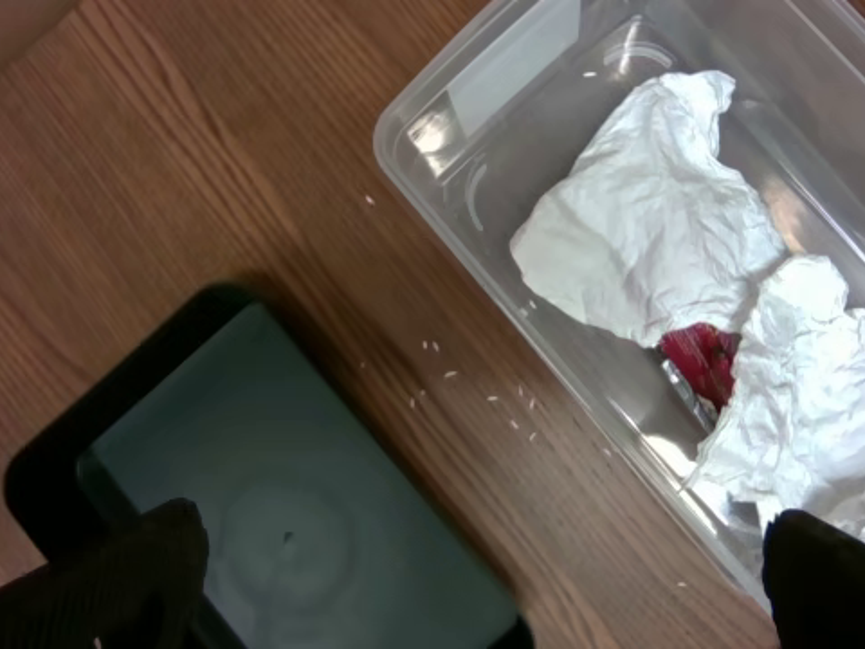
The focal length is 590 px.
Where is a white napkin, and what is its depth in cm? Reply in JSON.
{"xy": [649, 246], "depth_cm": 30.5}
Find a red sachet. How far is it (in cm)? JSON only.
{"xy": [700, 348], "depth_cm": 30.6}
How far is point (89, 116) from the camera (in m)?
0.367
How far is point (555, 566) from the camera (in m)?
0.344
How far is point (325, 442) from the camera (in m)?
0.352
